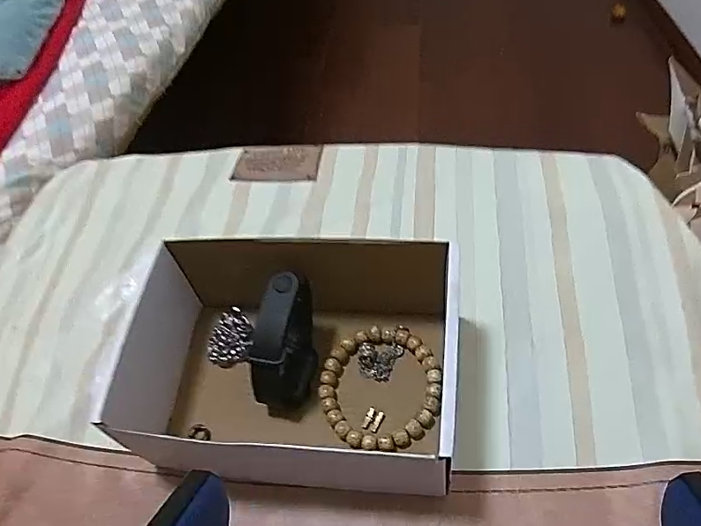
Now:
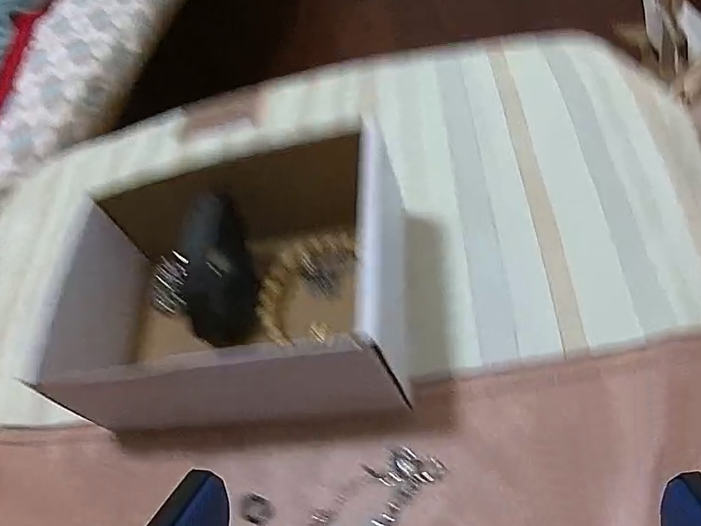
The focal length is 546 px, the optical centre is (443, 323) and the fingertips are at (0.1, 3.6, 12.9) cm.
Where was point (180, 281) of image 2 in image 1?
[241, 340]
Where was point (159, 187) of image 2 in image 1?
[232, 244]
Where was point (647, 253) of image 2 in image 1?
[656, 389]
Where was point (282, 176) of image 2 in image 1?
[359, 265]
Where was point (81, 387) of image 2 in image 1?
[146, 437]
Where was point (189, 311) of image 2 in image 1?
[251, 376]
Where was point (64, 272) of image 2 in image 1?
[131, 313]
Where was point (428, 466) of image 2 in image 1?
out of view
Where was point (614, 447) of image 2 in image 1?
out of view
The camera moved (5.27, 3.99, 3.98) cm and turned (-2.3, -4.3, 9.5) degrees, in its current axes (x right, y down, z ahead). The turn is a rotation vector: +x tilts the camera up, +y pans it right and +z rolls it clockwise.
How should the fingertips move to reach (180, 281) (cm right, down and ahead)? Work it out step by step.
Match in image 1: (241, 340)
Lens distortion: too large to triangulate
Depth by eye: about 25.2 cm
Right of the camera: about -13.3 cm
Down from the camera: about -2.1 cm
From the fingertips = (right, down, depth) - fingertips = (-13.3, -2.1, 25.2) - (0.1, 3.6, 12.9) = (-13.4, -5.7, 12.3) cm
Between the fingers? no
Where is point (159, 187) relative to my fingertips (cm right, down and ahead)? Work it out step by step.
Match in image 1: (232, 244)
Lens distortion: too large to triangulate
Depth by eye: about 26.7 cm
Right of the camera: about -15.8 cm
Down from the camera: about -7.5 cm
From the fingertips = (right, down, depth) - fingertips = (-15.8, -7.5, 26.7) - (0.1, 3.6, 12.9) = (-15.9, -11.1, 13.8) cm
Between the fingers? no
